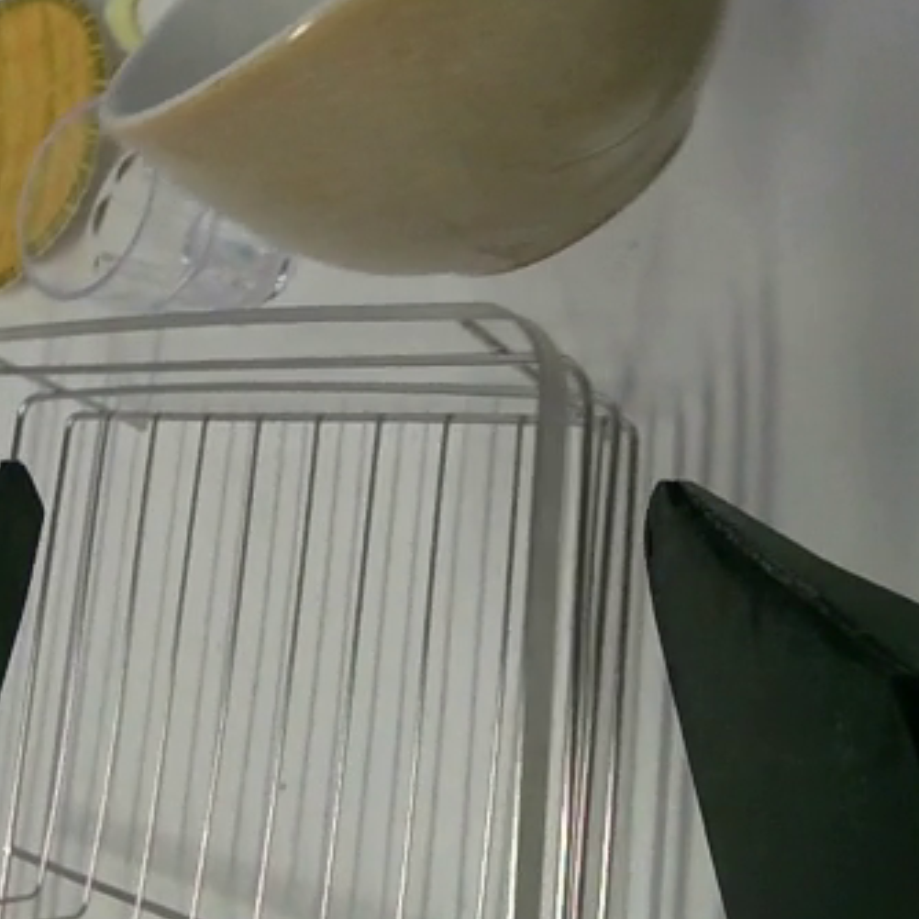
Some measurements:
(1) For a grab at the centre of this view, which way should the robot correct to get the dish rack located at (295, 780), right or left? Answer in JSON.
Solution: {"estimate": "left"}
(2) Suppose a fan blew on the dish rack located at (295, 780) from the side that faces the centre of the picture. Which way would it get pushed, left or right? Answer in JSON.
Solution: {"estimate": "left"}
